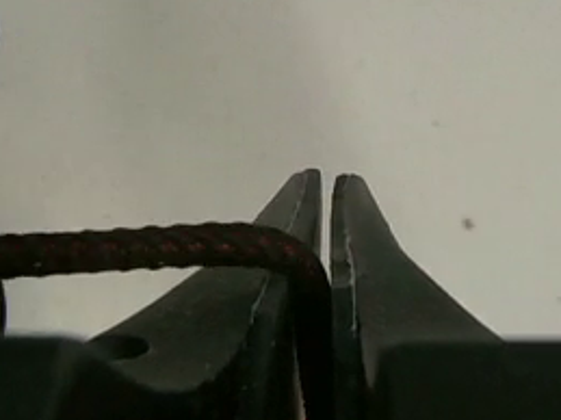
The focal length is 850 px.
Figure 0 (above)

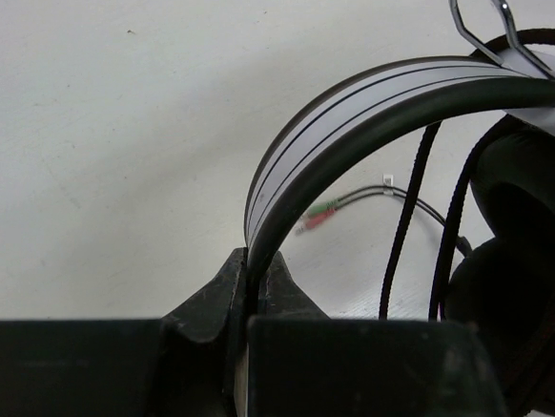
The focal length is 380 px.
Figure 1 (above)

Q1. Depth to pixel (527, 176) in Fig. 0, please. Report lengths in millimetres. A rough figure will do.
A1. 462

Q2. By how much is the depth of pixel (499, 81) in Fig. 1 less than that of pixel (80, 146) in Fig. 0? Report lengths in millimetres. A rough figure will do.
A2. 283

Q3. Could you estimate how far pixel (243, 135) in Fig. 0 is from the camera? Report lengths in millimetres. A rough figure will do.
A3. 403

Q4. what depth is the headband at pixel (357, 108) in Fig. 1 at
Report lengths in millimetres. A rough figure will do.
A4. 108

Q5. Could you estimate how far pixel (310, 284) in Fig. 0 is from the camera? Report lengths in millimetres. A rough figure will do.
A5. 98

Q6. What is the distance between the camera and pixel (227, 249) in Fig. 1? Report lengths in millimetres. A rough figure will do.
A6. 374

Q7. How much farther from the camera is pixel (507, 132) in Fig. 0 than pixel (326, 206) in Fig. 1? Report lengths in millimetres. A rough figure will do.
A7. 65

